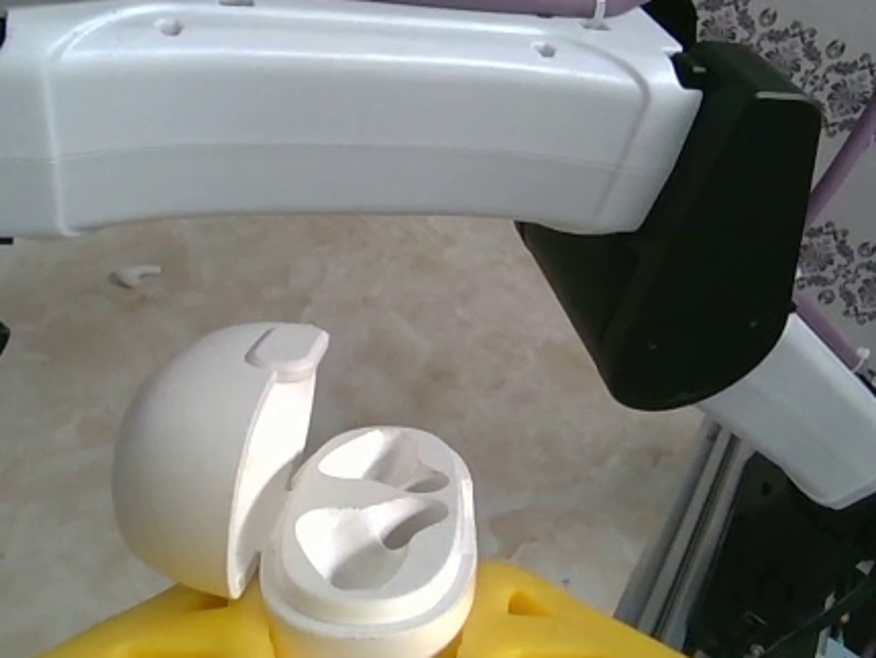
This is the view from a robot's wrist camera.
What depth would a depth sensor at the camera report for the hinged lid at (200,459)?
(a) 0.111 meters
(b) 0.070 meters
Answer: b
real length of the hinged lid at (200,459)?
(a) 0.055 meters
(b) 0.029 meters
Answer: b
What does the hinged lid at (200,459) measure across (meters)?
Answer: 0.016 meters.
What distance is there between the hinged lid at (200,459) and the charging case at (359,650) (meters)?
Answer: 0.022 meters.
